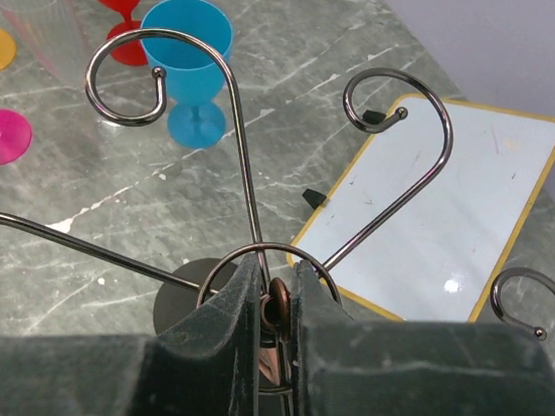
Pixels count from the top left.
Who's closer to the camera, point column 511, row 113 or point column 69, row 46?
Point column 69, row 46
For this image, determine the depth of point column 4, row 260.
About 0.448 m
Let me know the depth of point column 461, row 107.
About 0.494 m
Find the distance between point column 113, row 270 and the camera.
About 0.457 m
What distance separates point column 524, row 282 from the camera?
About 0.511 m
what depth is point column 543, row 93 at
About 0.493 m
